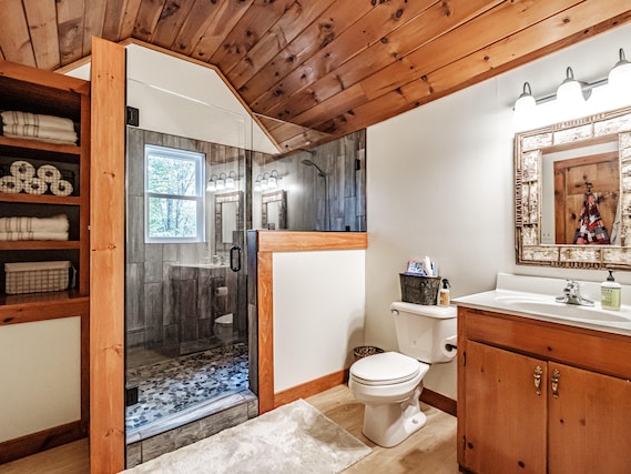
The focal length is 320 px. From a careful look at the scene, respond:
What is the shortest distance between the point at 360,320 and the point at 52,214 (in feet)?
8.18

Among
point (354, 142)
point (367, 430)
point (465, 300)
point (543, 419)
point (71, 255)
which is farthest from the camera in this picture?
point (354, 142)

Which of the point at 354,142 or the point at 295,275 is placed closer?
the point at 295,275

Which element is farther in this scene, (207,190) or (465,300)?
(207,190)

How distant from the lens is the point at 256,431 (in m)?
1.96

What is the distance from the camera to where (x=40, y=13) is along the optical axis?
1773 mm

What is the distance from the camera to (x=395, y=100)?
243 centimetres

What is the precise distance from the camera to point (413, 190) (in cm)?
240

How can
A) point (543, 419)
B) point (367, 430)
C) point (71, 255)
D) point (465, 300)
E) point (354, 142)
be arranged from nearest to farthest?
point (543, 419) → point (465, 300) → point (367, 430) → point (71, 255) → point (354, 142)

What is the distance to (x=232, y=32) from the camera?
2425 mm

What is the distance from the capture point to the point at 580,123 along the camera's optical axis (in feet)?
5.28

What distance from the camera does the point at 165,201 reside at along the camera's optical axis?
2.22 m

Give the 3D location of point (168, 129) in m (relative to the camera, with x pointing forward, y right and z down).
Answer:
(2.21, -1.02, -0.74)

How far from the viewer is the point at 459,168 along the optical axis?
2108 mm

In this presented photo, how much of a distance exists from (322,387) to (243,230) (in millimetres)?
1375

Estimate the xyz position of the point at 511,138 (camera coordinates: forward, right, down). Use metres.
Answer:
(1.87, 1.17, -0.59)

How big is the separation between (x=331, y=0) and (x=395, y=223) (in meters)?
1.55

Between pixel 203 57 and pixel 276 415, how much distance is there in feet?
9.72

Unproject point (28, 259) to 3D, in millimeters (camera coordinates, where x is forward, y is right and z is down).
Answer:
(2198, -1959, 152)

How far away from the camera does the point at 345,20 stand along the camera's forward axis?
6.49 feet

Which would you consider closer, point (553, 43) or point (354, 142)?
point (553, 43)

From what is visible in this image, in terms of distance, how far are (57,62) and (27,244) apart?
1.34 m

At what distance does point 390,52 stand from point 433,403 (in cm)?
242
